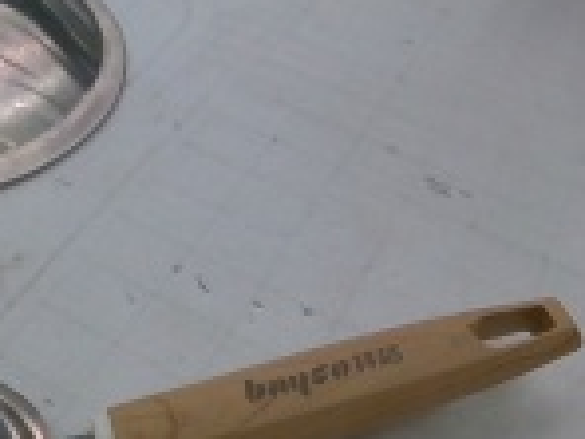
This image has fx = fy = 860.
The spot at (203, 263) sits 25.0cm from the camera.
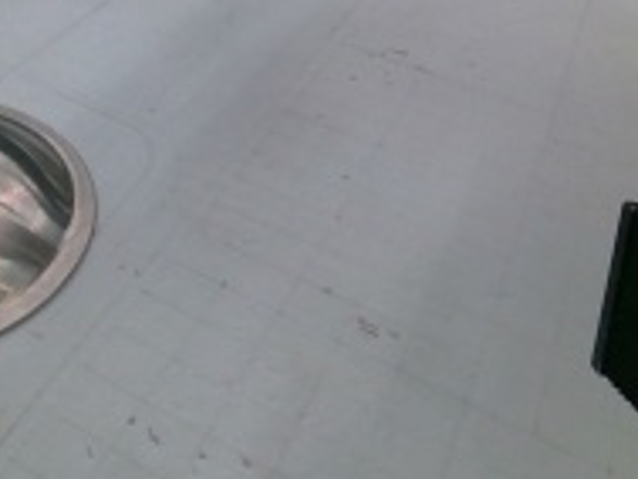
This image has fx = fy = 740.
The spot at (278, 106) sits 37.2cm from the camera.
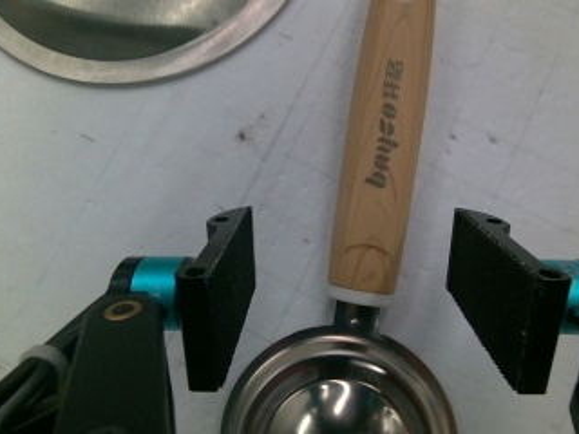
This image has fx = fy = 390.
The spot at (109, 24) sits 15.1cm from the camera.
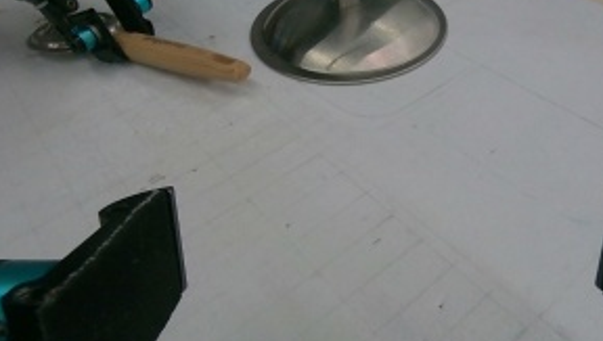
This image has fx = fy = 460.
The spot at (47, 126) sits 30.3cm from the camera.
